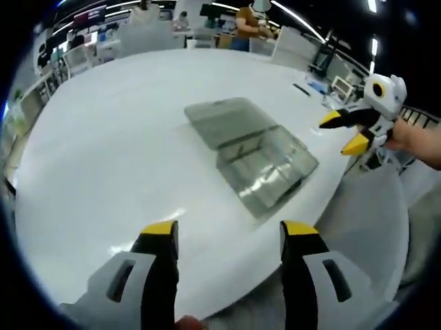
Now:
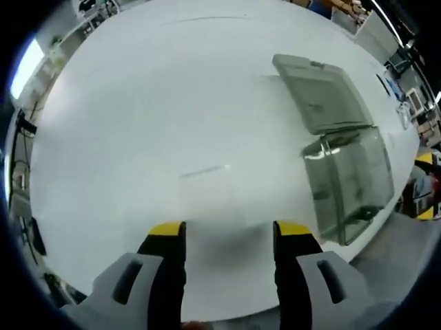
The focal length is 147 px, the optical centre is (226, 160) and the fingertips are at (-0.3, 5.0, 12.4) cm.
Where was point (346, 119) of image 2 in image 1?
[248, 131]
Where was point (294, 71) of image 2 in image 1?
[198, 115]
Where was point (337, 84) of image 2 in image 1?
[241, 110]
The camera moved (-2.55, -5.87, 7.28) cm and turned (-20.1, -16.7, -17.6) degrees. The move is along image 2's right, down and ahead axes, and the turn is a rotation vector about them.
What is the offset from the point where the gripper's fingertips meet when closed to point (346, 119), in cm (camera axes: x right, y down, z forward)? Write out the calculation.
Match in image 1: (248, 131)
Lens distortion: too large to triangulate
Estimated depth ≈ 14.6 cm
Right of the camera ≈ 16.6 cm
Down from the camera ≈ -5.6 cm
Offset = (right, down, depth) − fingertips = (16.6, -5.6, 14.6) − (-0.3, 5.0, 12.4) = (16.9, -10.6, 2.2) cm
Between the fingers? no
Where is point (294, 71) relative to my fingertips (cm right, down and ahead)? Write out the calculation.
Match in image 1: (198, 115)
Lens distortion: too large to triangulate
Estimated depth ≈ 15.5 cm
Right of the camera ≈ 9.1 cm
Down from the camera ≈ -12.0 cm
Offset = (right, down, depth) − fingertips = (9.1, -12.0, 15.5) − (-0.3, 5.0, 12.4) = (9.4, -17.0, 3.1) cm
Between the fingers? no
